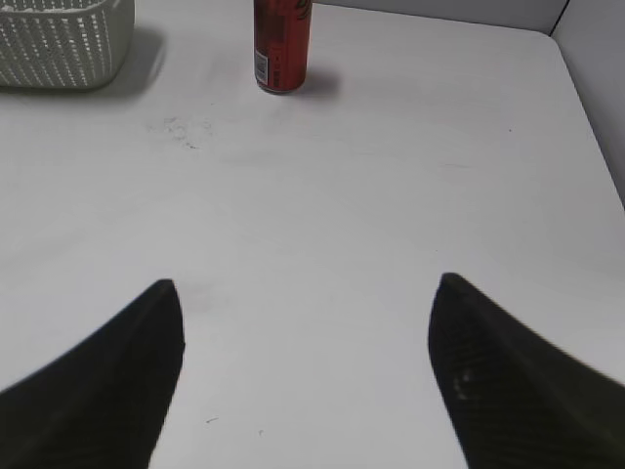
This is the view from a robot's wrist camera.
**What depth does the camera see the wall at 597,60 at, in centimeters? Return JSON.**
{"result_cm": 51.3}

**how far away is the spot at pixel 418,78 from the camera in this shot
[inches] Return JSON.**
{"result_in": 20.6}

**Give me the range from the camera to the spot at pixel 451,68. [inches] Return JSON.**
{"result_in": 21.2}

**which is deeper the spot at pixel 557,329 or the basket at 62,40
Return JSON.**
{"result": "basket at 62,40"}

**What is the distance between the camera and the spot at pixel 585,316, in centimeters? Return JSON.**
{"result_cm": 34.9}

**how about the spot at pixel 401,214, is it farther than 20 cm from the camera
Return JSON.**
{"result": true}

